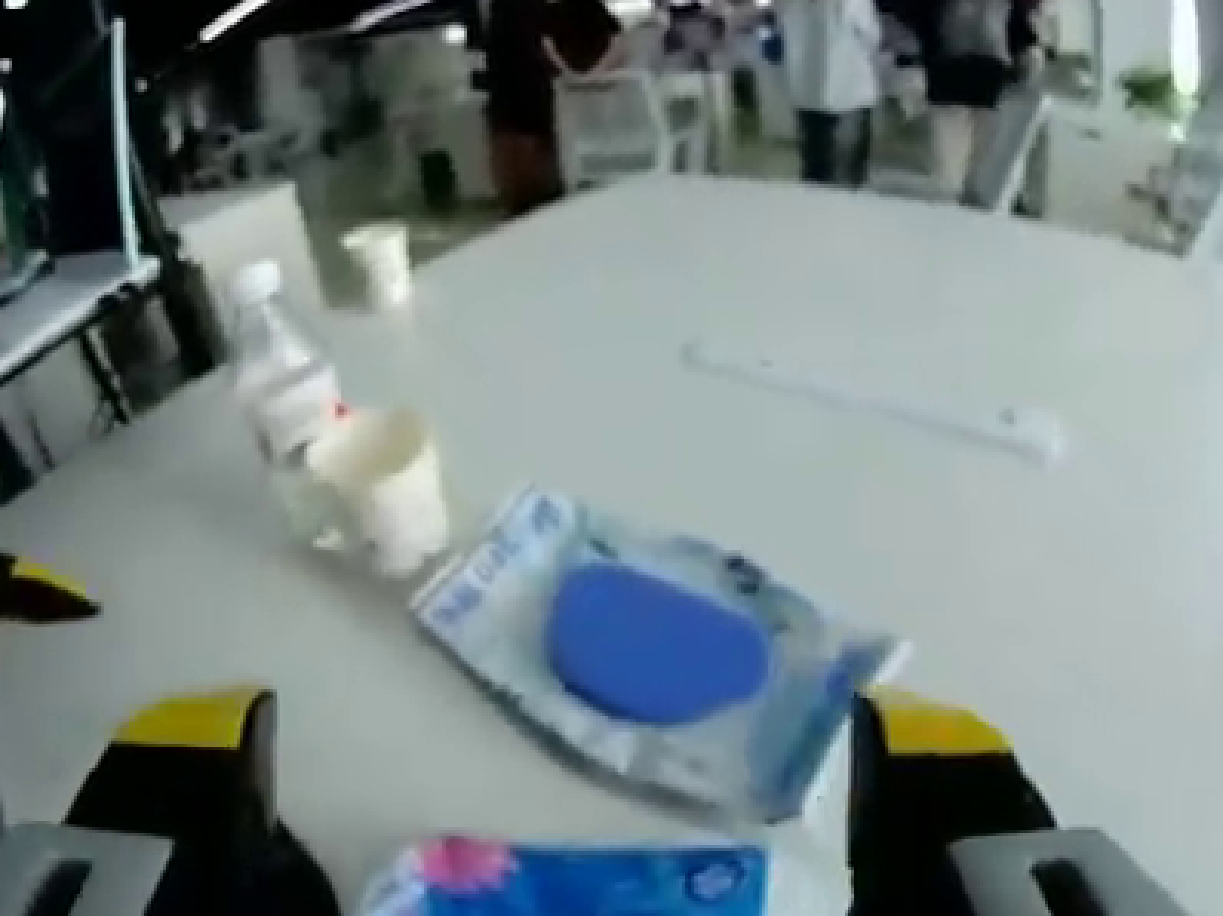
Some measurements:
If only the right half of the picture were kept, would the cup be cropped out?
Yes.
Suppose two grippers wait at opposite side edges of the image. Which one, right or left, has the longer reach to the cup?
Right.
